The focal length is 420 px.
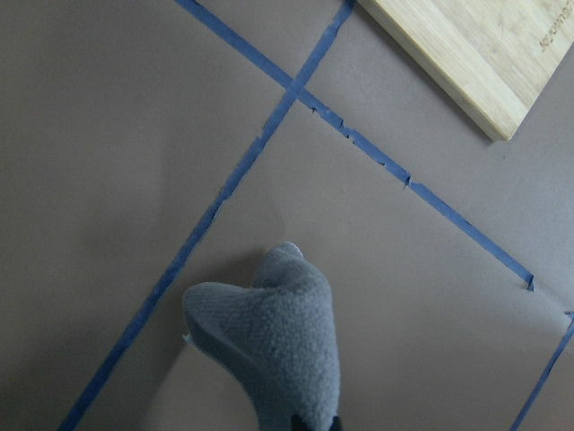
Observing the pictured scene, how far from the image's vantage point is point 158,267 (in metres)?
0.308

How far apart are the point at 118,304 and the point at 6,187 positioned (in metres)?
0.108

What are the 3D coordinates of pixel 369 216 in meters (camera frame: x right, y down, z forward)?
(0.071, -0.001, 0.357)

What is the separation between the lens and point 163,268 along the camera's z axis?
0.310 m

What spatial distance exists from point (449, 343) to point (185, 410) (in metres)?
0.250

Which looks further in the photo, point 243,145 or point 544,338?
point 544,338

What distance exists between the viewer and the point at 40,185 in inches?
10.91

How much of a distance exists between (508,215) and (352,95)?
0.199m

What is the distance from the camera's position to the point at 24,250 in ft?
0.917

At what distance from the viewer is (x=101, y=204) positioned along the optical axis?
0.291 m

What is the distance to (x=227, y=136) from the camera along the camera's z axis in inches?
12.24

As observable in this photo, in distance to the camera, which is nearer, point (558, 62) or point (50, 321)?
point (50, 321)

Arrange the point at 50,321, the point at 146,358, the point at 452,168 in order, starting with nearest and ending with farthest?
1. the point at 50,321
2. the point at 146,358
3. the point at 452,168

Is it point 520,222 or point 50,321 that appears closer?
point 50,321

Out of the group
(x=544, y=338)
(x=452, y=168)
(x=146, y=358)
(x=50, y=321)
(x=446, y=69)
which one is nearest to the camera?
(x=50, y=321)

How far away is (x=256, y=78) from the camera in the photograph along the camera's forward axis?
31.2 centimetres

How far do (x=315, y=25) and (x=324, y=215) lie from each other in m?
0.147

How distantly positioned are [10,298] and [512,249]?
0.430 meters

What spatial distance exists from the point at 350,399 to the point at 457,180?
220 mm

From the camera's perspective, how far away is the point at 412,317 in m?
0.385

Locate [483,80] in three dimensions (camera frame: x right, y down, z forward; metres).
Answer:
(0.168, -0.118, 0.357)

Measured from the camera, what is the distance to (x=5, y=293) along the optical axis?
0.280 meters

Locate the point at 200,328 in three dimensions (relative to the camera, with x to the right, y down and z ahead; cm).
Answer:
(-4.6, 5.8, 21.8)
